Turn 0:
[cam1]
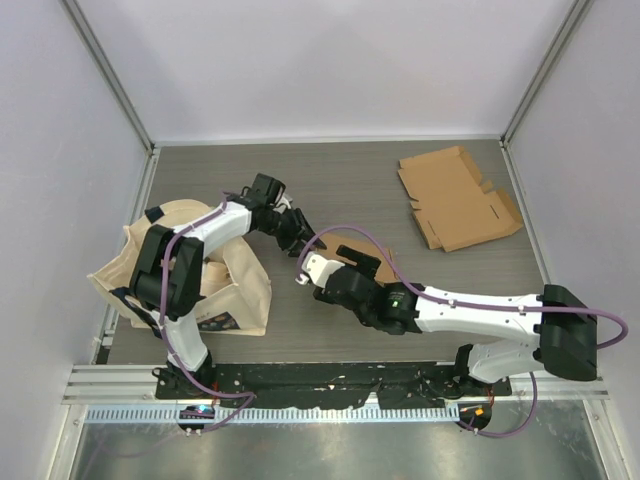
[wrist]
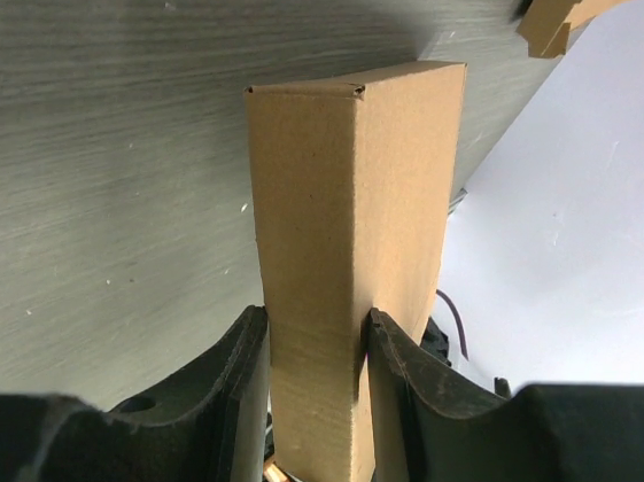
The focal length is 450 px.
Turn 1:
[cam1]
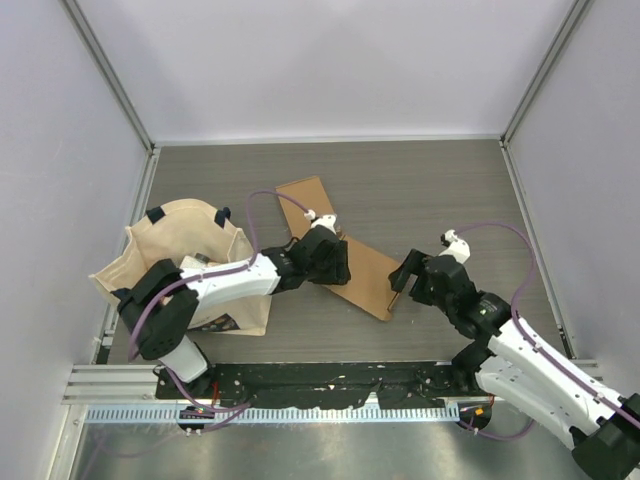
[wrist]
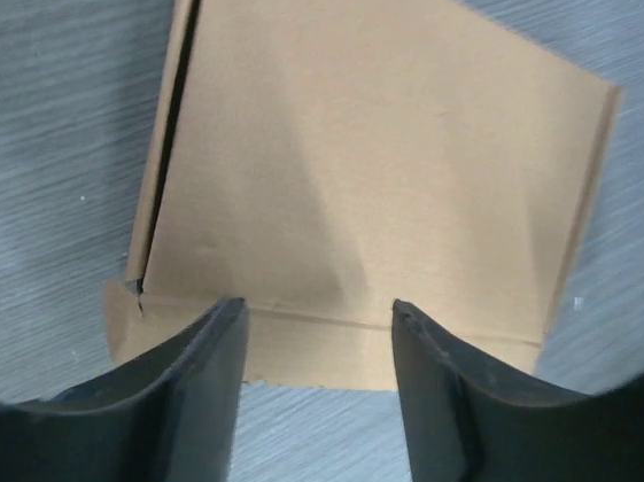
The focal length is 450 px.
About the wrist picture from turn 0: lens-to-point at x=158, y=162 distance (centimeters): 17.9
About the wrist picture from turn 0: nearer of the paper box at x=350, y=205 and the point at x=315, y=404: paper box at x=350, y=205
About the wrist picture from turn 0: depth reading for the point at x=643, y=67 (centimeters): 55.0
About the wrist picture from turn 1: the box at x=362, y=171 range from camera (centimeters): 16.8
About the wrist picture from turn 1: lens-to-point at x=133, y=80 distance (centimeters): 16.9
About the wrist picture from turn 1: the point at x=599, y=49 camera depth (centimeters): 24.9
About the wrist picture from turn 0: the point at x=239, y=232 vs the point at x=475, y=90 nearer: point at x=239, y=232
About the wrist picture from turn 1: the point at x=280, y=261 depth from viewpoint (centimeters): 16.1
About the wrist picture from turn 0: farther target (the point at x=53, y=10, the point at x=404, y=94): point at x=404, y=94
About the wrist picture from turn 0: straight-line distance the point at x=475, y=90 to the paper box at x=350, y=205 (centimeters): 35.3
